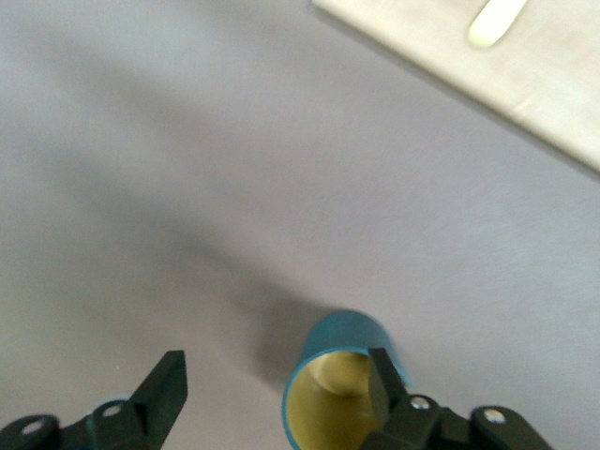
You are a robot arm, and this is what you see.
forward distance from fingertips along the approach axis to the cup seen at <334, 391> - 12.0 centimeters
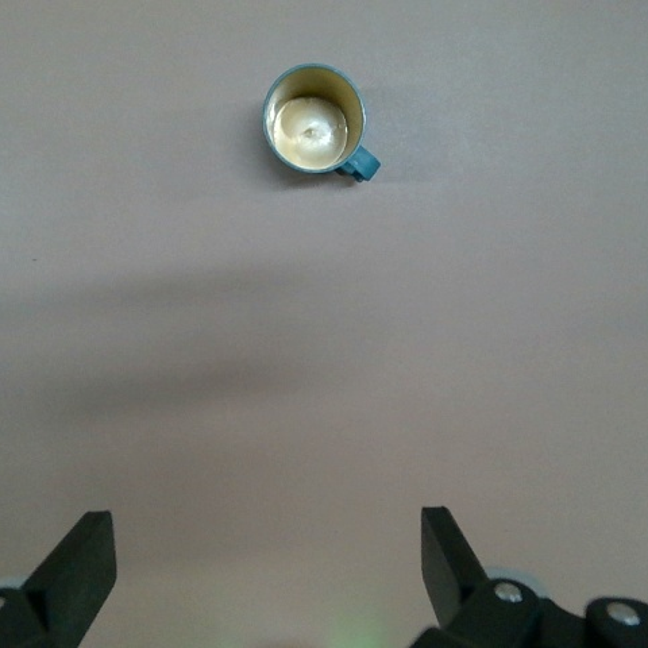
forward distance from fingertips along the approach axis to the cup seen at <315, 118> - 36.2 centimeters
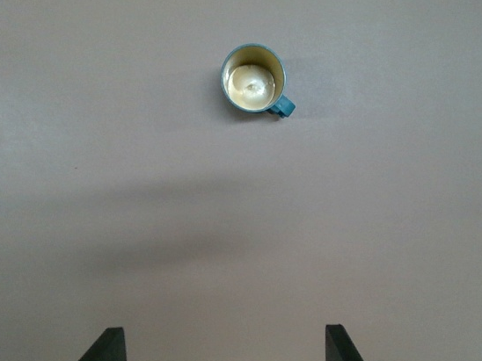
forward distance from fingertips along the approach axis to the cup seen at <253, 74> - 37.6 centimeters
